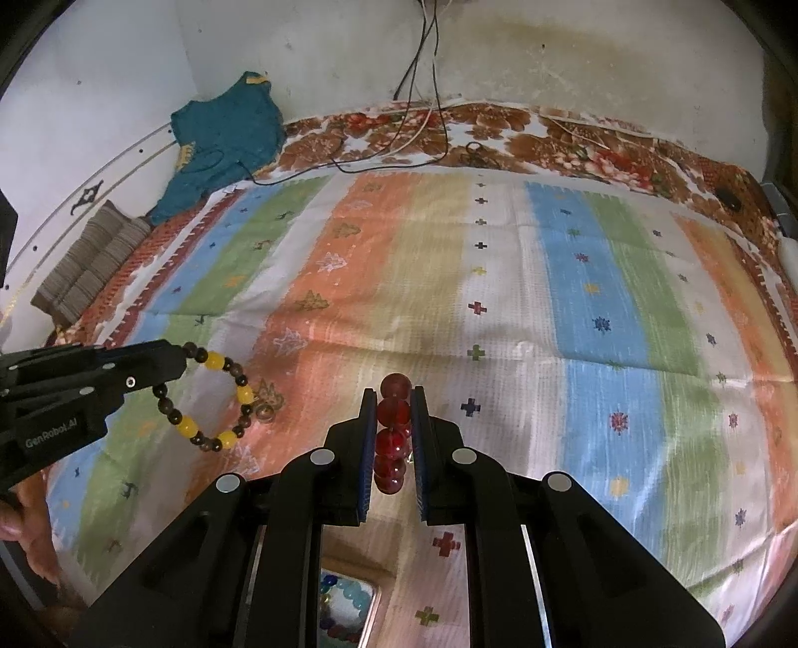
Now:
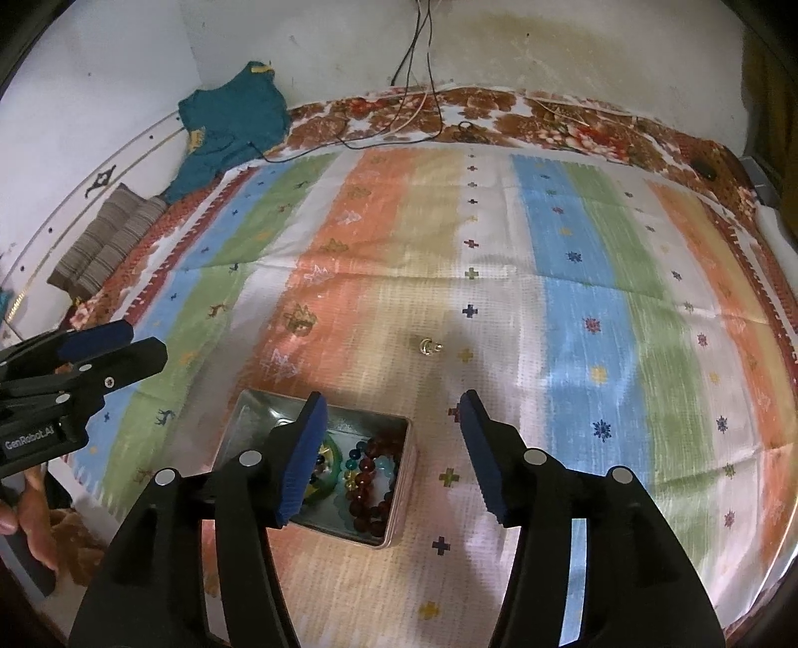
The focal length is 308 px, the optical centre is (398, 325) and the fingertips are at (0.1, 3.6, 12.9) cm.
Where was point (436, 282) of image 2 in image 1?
[430, 362]
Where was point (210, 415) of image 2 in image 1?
[167, 505]
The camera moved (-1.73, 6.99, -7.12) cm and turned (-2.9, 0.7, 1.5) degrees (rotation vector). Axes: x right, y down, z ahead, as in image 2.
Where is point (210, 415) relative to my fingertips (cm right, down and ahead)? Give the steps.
In image 1: (167, 505)
Lens distortion: too large to triangulate
Depth: about 26.9 cm
Right of the camera: about -19.7 cm
Down from the camera: about 9.5 cm
Offset = (right, down, depth) - fingertips = (-19.7, 9.5, 26.9) - (0.1, 3.6, 12.9) = (-19.8, 5.9, 14.0) cm
Between the fingers? no
